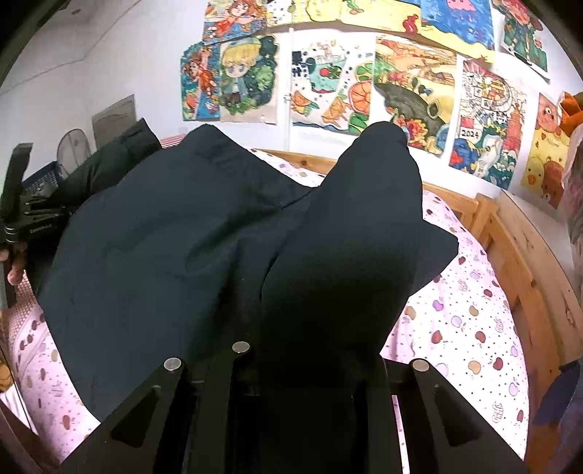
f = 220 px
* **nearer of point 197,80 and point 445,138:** point 445,138
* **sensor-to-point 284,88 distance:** 62.4 centimeters
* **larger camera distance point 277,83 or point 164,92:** point 164,92
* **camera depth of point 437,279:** 28.4 centimeters
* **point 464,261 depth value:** 31.1 centimeters
